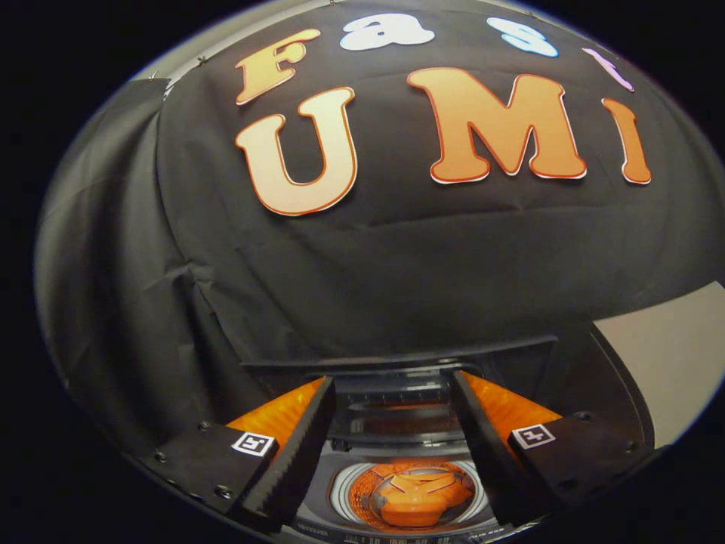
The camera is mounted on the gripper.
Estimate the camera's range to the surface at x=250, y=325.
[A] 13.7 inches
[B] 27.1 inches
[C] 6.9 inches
B
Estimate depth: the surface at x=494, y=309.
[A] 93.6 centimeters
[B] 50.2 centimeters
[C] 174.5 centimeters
B
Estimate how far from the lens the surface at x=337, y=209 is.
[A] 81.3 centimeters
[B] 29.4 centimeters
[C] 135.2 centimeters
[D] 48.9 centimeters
D
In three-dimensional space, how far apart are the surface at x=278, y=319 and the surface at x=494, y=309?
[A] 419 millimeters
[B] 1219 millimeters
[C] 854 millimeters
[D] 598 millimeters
D
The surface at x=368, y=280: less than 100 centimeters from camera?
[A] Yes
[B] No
A
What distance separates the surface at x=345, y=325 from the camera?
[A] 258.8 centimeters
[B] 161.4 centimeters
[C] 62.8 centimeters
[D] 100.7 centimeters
C
